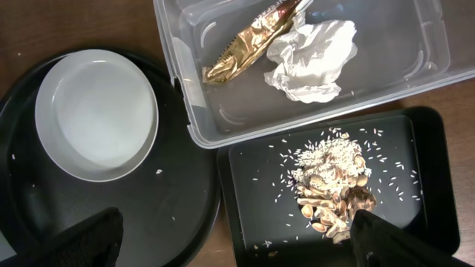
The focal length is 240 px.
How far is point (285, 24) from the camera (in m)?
0.302
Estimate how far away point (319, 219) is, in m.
0.329
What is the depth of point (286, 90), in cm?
28.6
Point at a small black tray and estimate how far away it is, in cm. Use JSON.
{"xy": [411, 142], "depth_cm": 31.6}
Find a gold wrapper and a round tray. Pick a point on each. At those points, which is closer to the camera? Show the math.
Gold wrapper: pixel (271, 25), depth ≈ 30.3 cm
Round tray: pixel (165, 201), depth ≈ 35.4 cm
Depths: 30.3 < 35.4
Closer: gold wrapper
